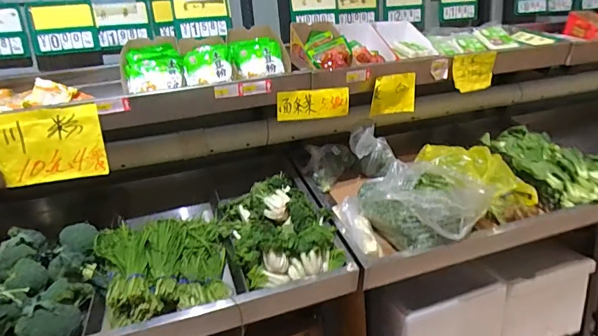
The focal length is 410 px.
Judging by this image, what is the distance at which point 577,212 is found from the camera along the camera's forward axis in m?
1.489

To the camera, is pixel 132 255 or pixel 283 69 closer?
pixel 132 255

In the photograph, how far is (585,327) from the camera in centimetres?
173.6

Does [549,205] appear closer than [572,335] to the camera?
Yes

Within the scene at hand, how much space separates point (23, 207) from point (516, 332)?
5.989 feet

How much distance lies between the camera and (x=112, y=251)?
1180 millimetres

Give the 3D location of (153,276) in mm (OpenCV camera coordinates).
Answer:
(-385, 288, 1089)

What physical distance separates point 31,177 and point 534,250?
5.482 ft

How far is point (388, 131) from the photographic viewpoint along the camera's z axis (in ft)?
5.673

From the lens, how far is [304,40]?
1.424 metres

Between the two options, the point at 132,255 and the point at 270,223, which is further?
the point at 270,223

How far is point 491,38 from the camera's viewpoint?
5.195ft

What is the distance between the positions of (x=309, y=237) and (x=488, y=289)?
77.5 centimetres

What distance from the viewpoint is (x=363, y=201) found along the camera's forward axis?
1.411m

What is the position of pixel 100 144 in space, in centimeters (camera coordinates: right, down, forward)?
(-55.3, -6.7, 114.3)

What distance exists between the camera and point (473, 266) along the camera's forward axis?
142.2cm

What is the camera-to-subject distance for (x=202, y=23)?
1433 millimetres

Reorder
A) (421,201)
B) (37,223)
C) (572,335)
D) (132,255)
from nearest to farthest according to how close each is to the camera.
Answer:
(132,255) → (421,201) → (37,223) → (572,335)

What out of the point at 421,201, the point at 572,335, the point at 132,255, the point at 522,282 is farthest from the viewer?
the point at 572,335

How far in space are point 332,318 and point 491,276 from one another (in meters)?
0.607

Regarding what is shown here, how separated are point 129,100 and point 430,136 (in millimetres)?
1283

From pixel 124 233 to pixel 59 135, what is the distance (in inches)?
13.03

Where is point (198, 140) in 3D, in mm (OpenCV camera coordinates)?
(-366, -100, 1500)
